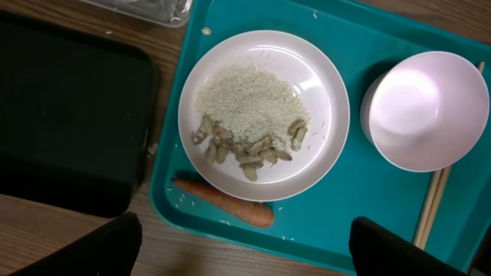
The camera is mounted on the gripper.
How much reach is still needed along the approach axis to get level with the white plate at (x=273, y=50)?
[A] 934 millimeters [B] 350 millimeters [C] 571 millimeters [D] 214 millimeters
[D] 214 millimeters
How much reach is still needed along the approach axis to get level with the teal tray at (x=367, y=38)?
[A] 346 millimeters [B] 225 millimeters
[B] 225 millimeters
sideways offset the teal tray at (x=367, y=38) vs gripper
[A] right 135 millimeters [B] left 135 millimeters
[A] right 135 millimeters
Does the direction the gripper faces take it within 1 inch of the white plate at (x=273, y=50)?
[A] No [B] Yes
[A] No
